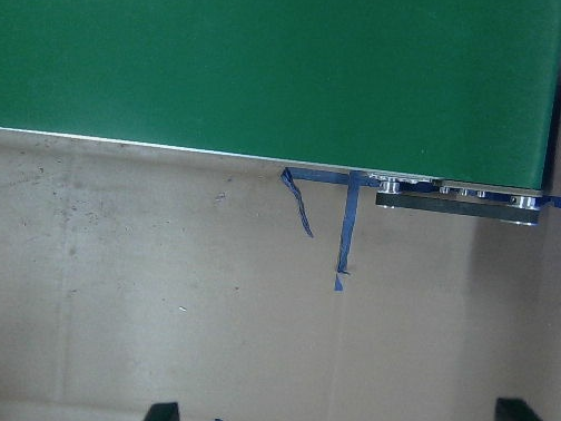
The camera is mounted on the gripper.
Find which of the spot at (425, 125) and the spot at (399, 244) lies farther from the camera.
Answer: spot at (399, 244)
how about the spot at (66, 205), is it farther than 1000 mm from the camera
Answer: nope
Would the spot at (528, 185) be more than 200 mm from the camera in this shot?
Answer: yep
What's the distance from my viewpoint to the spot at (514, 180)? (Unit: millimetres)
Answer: 383
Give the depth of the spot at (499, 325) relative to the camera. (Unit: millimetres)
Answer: 462
